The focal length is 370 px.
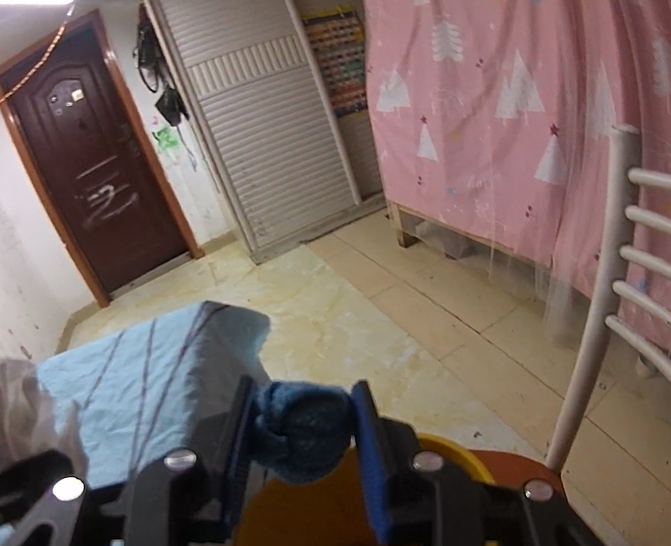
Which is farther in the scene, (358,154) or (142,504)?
(358,154)

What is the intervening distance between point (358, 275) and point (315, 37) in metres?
1.45

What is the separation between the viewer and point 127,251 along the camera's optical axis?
2476 millimetres

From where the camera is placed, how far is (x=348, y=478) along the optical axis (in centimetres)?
30.8

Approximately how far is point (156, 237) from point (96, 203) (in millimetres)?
539

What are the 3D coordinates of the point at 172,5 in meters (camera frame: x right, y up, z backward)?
(-0.827, 1.480, -1.498)

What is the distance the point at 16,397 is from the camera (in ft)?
0.31

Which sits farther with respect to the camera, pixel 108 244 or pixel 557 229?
pixel 108 244

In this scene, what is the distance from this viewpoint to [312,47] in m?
1.95

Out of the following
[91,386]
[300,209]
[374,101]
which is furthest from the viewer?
[300,209]

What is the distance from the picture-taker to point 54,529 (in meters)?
0.04

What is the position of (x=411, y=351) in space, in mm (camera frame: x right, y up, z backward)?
(271, -276, -1290)

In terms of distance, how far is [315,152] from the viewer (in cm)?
215.3

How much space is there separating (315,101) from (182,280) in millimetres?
1448

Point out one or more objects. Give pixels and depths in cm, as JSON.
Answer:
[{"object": "white wrapper", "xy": [14, 406], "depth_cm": 9.1}, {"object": "blue knitted ball", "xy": [303, 430], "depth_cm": 10.0}, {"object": "blue cloth", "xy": [151, 370], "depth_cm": 28.4}]

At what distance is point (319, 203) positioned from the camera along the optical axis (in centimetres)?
228.3

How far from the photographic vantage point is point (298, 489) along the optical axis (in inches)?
11.71

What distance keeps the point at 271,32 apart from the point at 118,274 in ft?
6.61
